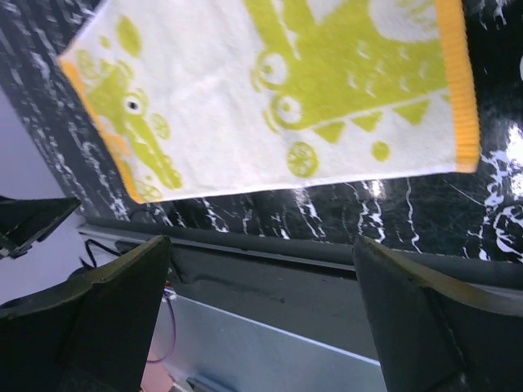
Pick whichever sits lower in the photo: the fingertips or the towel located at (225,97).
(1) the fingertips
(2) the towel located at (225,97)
(1) the fingertips

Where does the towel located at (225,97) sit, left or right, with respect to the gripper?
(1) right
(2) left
(2) left

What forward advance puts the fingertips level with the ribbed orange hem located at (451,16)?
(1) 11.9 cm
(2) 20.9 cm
(1) 11.9 cm

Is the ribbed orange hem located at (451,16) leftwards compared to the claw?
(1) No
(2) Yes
(1) No

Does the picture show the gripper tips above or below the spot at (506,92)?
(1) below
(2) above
(1) below

